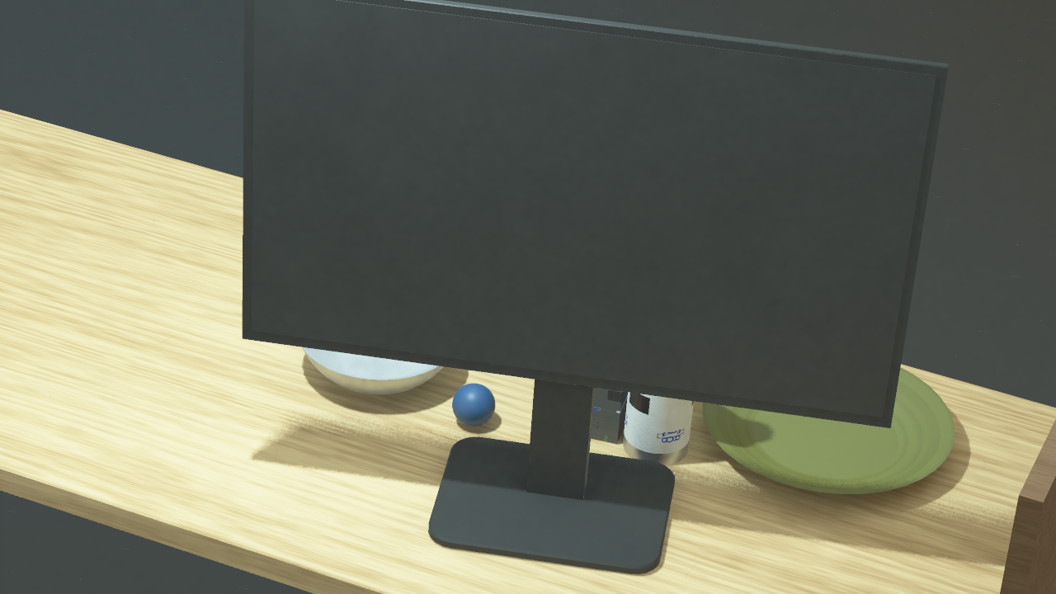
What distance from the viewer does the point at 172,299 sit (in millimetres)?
2987

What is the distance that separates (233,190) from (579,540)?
0.716 metres

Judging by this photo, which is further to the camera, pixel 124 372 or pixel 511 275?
pixel 124 372

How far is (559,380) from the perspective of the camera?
2.643 m

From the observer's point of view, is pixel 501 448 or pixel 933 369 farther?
pixel 933 369

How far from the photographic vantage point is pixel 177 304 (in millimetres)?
2981

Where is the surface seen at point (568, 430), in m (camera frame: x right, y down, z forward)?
(0.038, 0.125, 2.684)

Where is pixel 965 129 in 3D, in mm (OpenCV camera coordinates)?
(723, -276, 4727)

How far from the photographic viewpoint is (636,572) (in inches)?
104.26

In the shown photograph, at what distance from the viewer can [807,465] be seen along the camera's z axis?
2.803 m

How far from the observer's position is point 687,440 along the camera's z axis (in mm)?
2801

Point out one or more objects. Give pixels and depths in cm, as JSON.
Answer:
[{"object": "monitor", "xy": [582, 233], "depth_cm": 255.3}]

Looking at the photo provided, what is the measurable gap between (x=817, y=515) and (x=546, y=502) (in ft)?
0.860

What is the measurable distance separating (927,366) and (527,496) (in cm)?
152.8

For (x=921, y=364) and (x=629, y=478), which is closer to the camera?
(x=629, y=478)

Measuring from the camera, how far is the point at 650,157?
8.202 feet

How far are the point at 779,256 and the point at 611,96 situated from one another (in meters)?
0.212

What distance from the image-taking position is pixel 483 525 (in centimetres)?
268.4
